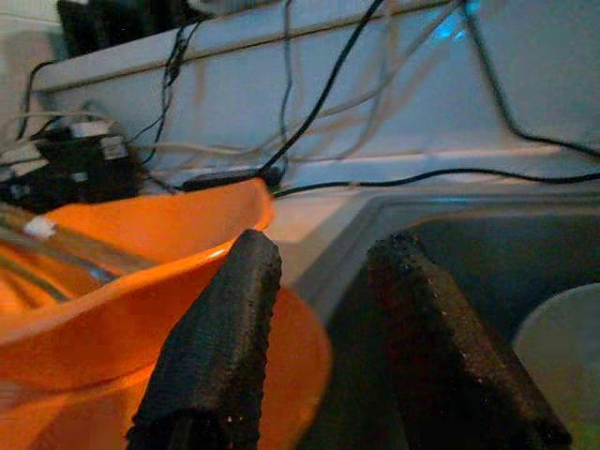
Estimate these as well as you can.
Question: What depth does the camera see the point at (15,245) at? No need to be exact.
Answer: 221 millimeters

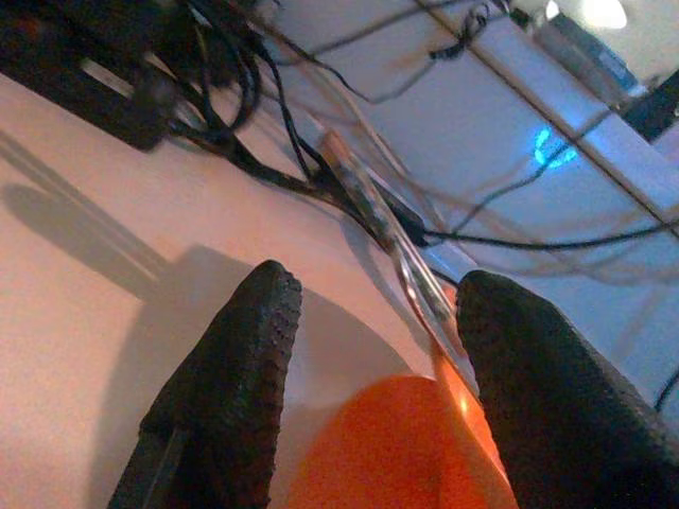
Question: What depth does the camera see the point at (51,341) at? No need to be exact.
Answer: 132 millimeters

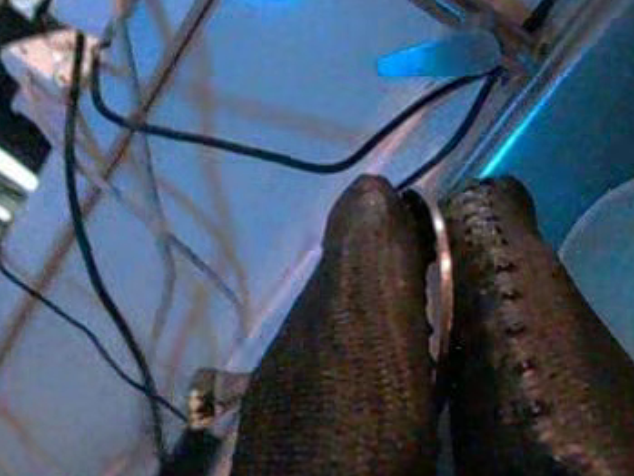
Question: What depth does the camera see the point at (460,287) at? No need to be exact.
Answer: 79 millimeters

